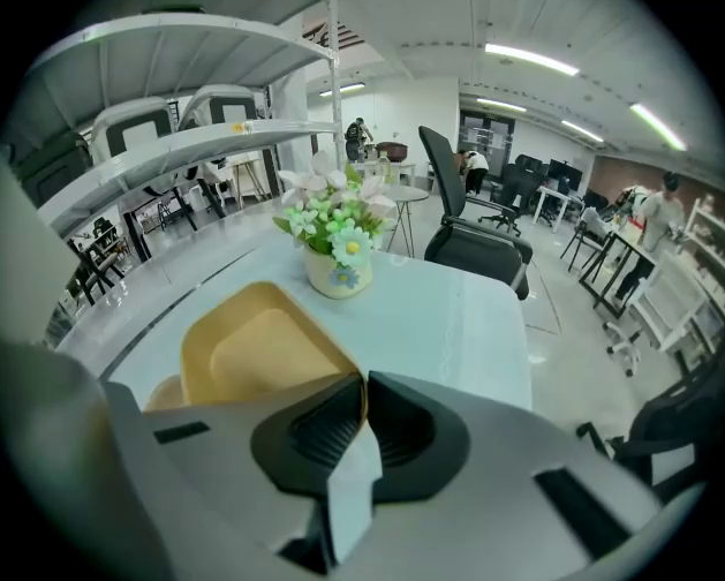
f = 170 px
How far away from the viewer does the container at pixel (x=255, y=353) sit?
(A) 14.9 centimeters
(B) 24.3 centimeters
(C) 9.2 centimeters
(A) 14.9 centimeters
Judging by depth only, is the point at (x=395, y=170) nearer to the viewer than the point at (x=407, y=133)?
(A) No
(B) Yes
(B) Yes
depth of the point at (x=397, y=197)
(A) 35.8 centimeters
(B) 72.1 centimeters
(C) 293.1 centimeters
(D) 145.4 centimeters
(B) 72.1 centimeters
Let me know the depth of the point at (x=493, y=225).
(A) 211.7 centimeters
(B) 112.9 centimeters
(A) 211.7 centimeters
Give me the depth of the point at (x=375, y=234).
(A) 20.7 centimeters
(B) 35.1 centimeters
(A) 20.7 centimeters
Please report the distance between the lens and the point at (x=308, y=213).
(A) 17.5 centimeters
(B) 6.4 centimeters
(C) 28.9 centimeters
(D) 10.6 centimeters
(A) 17.5 centimeters
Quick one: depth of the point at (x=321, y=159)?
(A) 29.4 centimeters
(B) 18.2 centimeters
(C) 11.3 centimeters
(B) 18.2 centimeters
